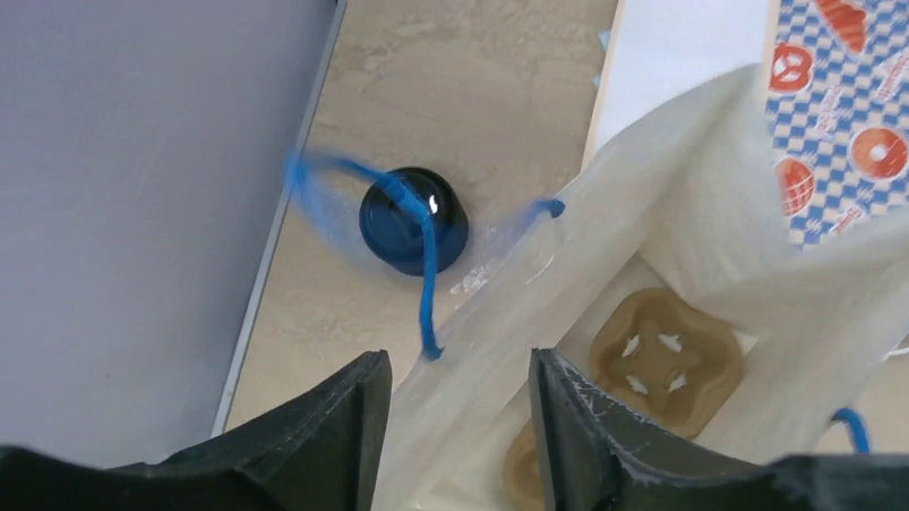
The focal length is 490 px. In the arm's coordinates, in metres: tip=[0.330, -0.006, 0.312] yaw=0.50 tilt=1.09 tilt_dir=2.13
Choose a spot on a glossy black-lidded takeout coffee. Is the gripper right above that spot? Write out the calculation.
Glossy black-lidded takeout coffee: at (409, 223)
Spot straight below the gripper: (513, 389)
Error right in the picture ≈ -0.084 m
Error up in the picture ≈ 0.134 m
Picture right, in the arm's axes = (cos(yaw), sin(yaw)) = (cos(0.50), sin(0.50)) = (0.878, 0.479)
Picture up, in the arm's axes = (-sin(yaw), cos(yaw)) = (-0.479, 0.878)
Move = error right × picture right + error up × picture up = -0.084 × (0.878, 0.479) + 0.134 × (-0.479, 0.878) = (-0.138, 0.077) m
New position = tip + move = (0.330, -0.006) + (-0.138, 0.077) = (0.192, 0.071) m
Length of the move = √((-0.138)² + 0.077²) = 0.158 m
Lined up (within 0.02 m)? 0.158 ≥ 0.02, so no
